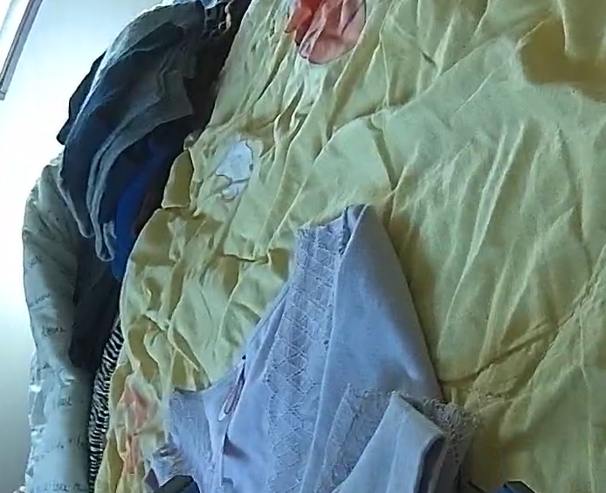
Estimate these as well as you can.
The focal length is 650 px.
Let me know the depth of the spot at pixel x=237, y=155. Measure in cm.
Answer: 49.5 cm
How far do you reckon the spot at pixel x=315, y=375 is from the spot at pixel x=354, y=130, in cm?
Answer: 12.5 cm
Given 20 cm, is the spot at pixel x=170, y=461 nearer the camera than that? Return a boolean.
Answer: false
